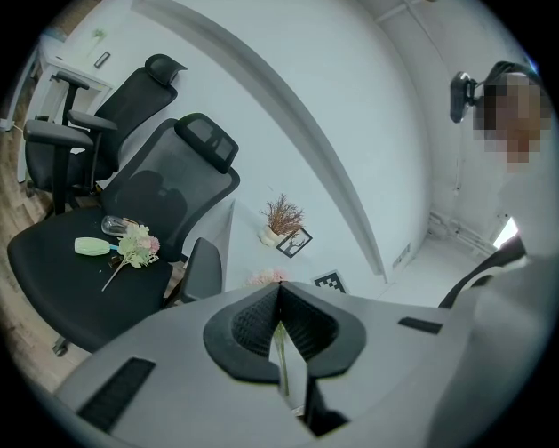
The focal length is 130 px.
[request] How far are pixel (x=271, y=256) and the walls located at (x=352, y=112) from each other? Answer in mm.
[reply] Approximately 1099 mm
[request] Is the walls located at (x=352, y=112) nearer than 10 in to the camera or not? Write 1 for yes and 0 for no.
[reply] 0
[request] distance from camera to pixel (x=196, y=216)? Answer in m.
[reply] Approximately 0.567 m
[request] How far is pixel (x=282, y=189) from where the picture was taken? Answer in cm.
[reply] Approximately 97.1 cm
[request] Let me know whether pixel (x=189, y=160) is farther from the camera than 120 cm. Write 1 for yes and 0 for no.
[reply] 0
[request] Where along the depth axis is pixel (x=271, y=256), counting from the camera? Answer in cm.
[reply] Approximately 64.3 cm
